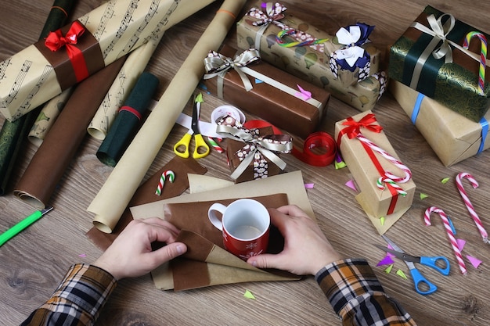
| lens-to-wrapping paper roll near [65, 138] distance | 162 cm |
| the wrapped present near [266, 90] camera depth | 163 cm |
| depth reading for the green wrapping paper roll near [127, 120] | 163 cm |
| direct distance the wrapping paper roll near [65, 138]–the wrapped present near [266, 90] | 38 cm |
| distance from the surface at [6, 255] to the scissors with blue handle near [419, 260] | 72 cm |
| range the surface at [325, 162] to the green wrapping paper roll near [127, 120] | 37 cm |
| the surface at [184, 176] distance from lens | 161 cm |
